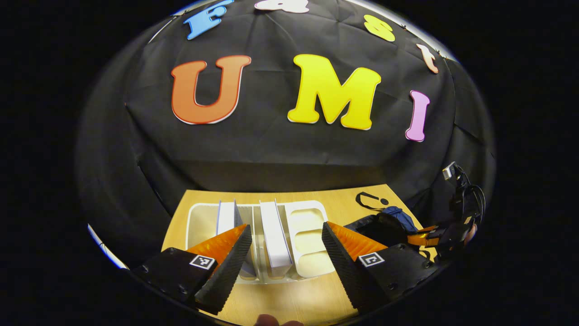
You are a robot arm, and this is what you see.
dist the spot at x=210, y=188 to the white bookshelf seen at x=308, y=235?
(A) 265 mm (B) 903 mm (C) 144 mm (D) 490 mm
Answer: D
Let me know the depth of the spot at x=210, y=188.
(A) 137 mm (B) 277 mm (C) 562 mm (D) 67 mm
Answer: C
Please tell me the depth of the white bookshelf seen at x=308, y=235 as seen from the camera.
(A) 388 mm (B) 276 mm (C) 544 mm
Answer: B
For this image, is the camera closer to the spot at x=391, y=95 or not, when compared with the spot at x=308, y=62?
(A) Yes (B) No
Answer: B
